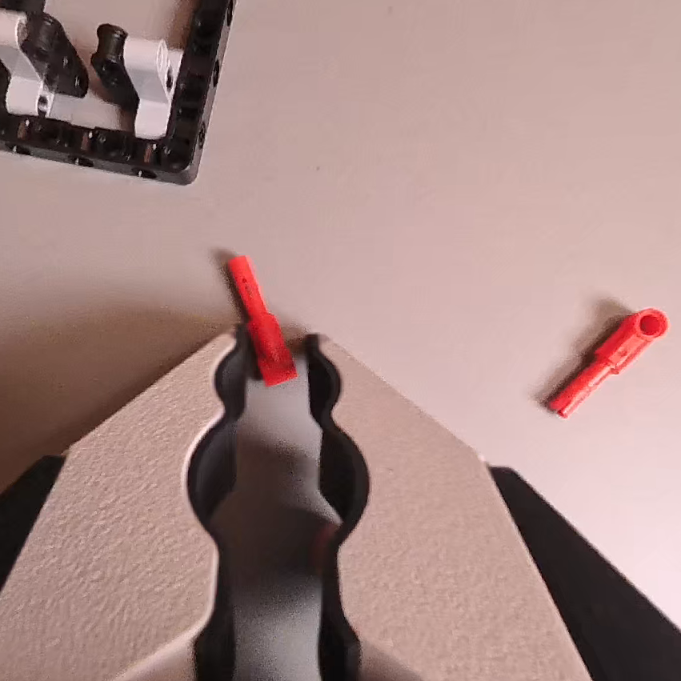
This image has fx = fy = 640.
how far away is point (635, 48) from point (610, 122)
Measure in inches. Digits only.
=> 0.8
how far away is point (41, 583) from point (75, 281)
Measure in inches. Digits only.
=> 4.0
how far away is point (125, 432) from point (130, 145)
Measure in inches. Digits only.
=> 3.4
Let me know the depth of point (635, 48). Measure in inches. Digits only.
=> 6.9
